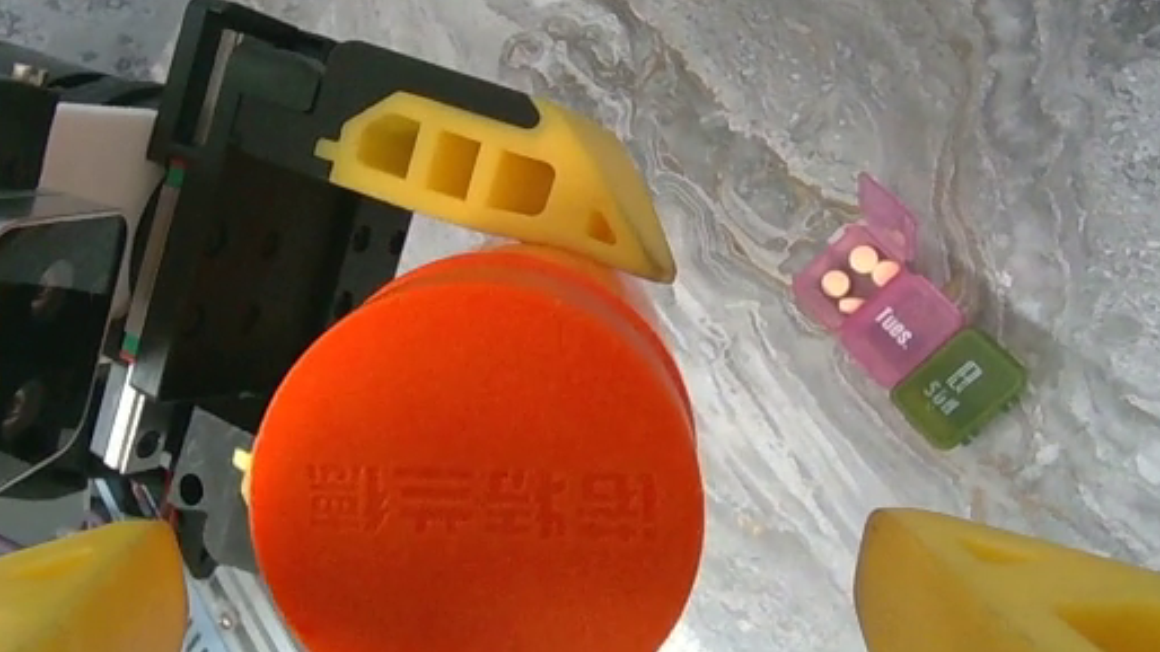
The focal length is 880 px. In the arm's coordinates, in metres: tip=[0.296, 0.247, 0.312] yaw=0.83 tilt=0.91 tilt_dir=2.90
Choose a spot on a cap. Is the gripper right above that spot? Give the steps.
Cap: at (477, 517)
Spot straight below the gripper: (520, 557)
Error right in the picture ≈ -0.002 m
Error up in the picture ≈ 0.004 m
Picture right, in the arm's axes = (cos(yaw), sin(yaw)) = (cos(0.83), sin(0.83)) = (0.675, 0.738)
Picture up, in the arm's axes = (-sin(yaw), cos(yaw)) = (-0.738, 0.675)
Move = error right * picture right + error up * picture up = -0.002 * (0.675, 0.738) + 0.004 * (-0.738, 0.675) = (-0.004, 0.001) m
Goal = tip + move = (0.296, 0.247) + (-0.004, 0.001) = (0.292, 0.248) m
Distance to move = sqrt((-0.004)^2 + 0.001^2) = 0.004 m
Lined up (within 0.02 m)? 0.004 < 0.02, so yes
